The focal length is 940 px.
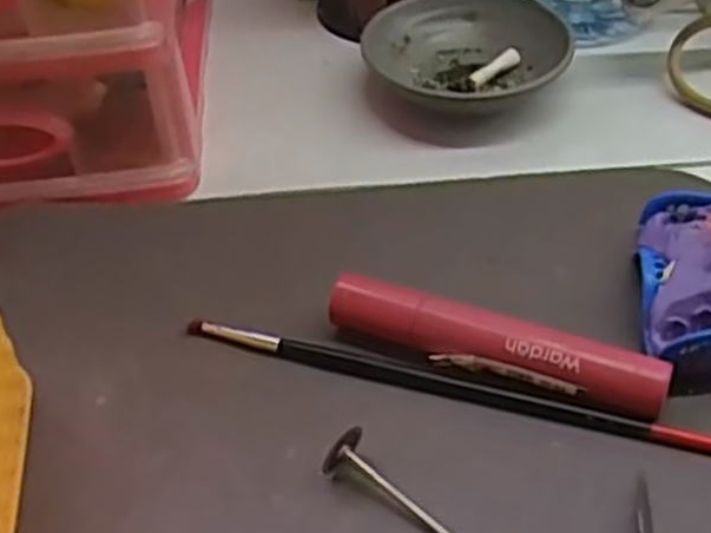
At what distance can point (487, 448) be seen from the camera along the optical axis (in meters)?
0.267

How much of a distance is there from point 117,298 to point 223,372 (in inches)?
2.04

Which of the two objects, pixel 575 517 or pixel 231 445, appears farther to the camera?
pixel 231 445

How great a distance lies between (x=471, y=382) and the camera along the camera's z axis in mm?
287

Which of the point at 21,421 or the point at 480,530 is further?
the point at 21,421

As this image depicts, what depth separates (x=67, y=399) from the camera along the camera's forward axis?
293 millimetres

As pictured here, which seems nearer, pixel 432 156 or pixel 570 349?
pixel 570 349

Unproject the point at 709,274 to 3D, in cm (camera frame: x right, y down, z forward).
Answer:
(11.0, 0.2, 28.4)

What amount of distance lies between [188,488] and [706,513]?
143 millimetres

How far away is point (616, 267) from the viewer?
0.319 meters

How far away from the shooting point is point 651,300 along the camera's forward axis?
28.7 cm

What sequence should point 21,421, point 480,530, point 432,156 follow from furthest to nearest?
1. point 432,156
2. point 21,421
3. point 480,530

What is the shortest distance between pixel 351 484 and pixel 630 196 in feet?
0.524

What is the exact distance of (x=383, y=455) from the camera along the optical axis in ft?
0.875

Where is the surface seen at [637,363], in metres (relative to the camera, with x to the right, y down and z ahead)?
(0.082, 0.028, 0.267)

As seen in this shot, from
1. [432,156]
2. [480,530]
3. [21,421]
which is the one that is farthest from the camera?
[432,156]

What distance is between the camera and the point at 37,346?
307mm

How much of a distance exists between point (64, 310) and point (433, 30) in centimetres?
20.9

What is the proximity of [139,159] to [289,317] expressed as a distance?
0.106m

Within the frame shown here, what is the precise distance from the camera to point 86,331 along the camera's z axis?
1.029 feet

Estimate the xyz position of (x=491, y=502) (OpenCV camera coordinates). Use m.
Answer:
(0.037, 0.064, 0.253)

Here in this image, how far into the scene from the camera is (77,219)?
356 mm

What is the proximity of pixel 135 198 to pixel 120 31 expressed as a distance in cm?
6.6
